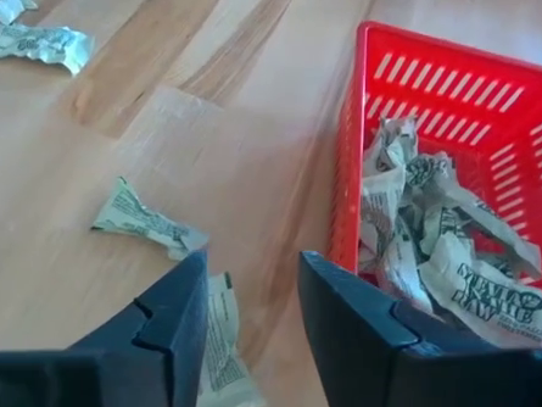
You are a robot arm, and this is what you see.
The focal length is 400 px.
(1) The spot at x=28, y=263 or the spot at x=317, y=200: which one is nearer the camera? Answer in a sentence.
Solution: Depth-wise, of the spot at x=28, y=263 and the spot at x=317, y=200, the nearer is the spot at x=28, y=263.
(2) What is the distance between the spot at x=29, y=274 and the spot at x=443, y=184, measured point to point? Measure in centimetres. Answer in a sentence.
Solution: The actual distance between the spot at x=29, y=274 and the spot at x=443, y=184 is close to 18.5 cm.
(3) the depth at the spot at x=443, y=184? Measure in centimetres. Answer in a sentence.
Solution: The spot at x=443, y=184 lies at roughly 18.6 cm from the camera.
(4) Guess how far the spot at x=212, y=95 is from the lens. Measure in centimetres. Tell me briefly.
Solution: The spot at x=212, y=95 sits 22.9 cm from the camera.
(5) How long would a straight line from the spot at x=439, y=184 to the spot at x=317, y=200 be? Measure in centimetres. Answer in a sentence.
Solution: The Euclidean distance from the spot at x=439, y=184 to the spot at x=317, y=200 measures 5.7 cm.
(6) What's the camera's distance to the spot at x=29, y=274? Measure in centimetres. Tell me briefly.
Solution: The depth of the spot at x=29, y=274 is 15.7 cm.
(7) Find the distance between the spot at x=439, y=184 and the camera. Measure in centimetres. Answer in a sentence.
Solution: The spot at x=439, y=184 appears at a camera distance of 18.6 cm.
